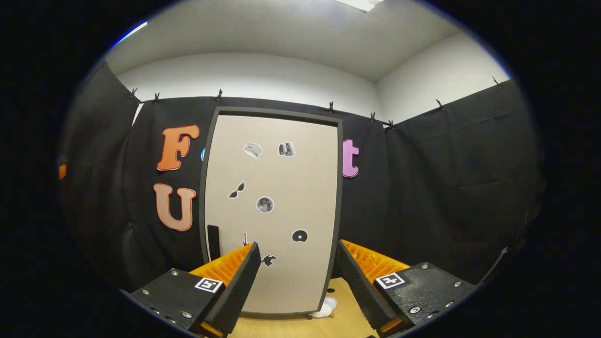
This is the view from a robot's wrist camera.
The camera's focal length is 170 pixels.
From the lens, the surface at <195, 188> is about 800 mm away.
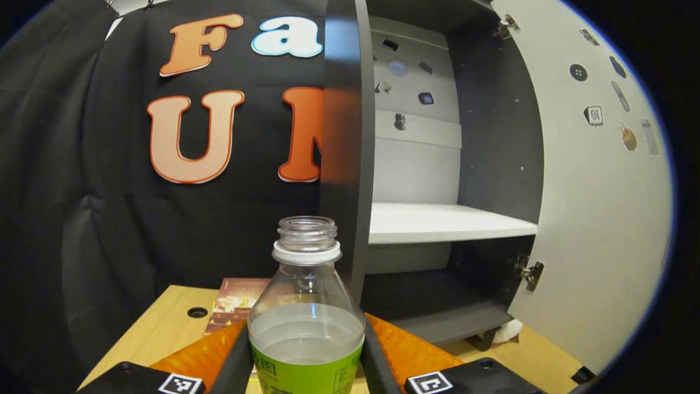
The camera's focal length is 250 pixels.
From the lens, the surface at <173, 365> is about 58 mm away.
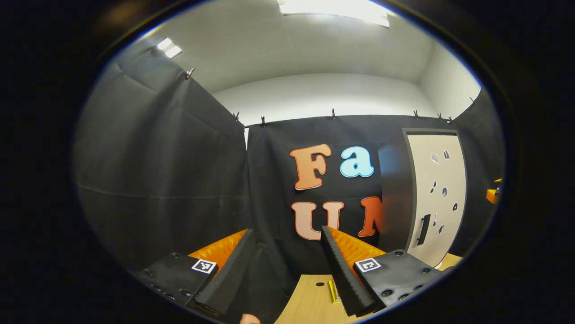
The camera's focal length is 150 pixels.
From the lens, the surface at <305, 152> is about 1012 mm away.
